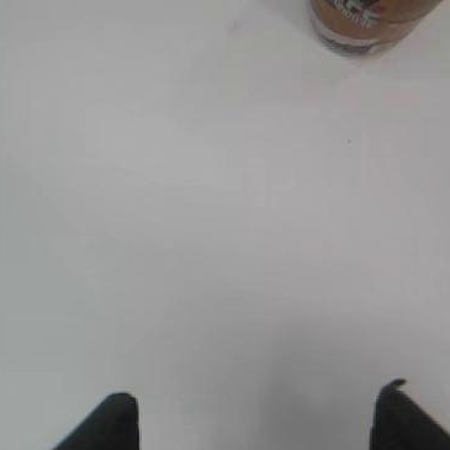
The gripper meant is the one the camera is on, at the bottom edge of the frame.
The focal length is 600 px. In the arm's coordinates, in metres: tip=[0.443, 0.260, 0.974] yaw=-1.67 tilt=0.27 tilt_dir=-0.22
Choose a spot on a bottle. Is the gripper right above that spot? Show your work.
Bottle: pixel (356, 25)
Spot straight below the gripper: (236, 295)
Gap right in the image ≈ 0.051 m
Gap up in the image ≈ 0.130 m
Image right, in the arm's axes = (cos(yaw), sin(yaw)) = (cos(-1.67), sin(-1.67)) = (-0.099, -0.995)
Image up, in the arm's axes = (-sin(yaw), cos(yaw)) = (0.995, -0.099)
Move = gap right × image right + gap up × image up = 0.051 × (-0.099, -0.995) + 0.130 × (0.995, -0.099) = (0.124, -0.064) m
Target = tip + move = (0.443, 0.260) + (0.124, -0.064) = (0.567, 0.196) m
Distance to move = √(0.124² + (-0.064)²) = 0.140 m
Lined up (within 0.02 m)? 0.140 ≥ 0.02, so no
